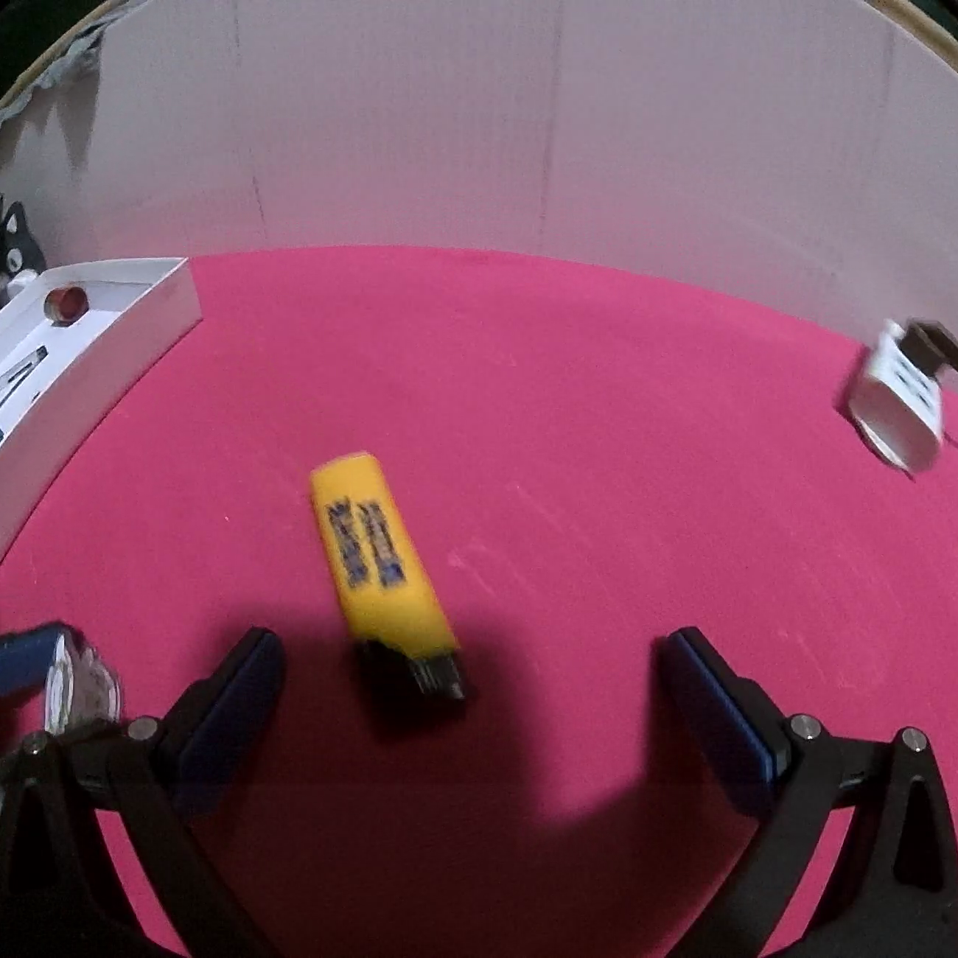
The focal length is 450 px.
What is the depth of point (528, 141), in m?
0.192
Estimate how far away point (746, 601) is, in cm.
11.7
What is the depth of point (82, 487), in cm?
14.4
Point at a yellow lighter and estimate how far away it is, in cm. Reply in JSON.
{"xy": [397, 623], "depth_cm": 10.3}
